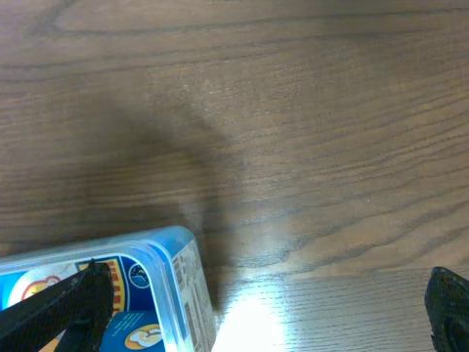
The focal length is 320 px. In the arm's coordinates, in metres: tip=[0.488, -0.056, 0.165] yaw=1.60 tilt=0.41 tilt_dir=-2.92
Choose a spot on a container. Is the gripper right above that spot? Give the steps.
Container: pixel (150, 257)
Going straight down, the gripper lands at: (286, 211)
Offset right in the image ≈ -0.078 m
Offset up in the image ≈ -0.018 m
Image right, in the arm's axes = (cos(yaw), sin(yaw)) = (cos(1.60), sin(1.60)) = (-0.029, 1.000)
Image up, in the arm's axes = (-sin(yaw), cos(yaw)) = (-1.000, -0.029)
Move = offset right * image right + offset up * image up = -0.078 * (-0.029, 1.000) + (-0.018) * (-1.000, -0.029) = (0.020, -0.077) m
Goal = tip + move = (0.488, -0.056) + (0.020, -0.077) = (0.508, -0.133) m
Length of the move = sqrt(0.020^2 + (-0.077)^2) = 0.080 m
Lined up (within 0.02 m)? 0.080 >= 0.02, so no
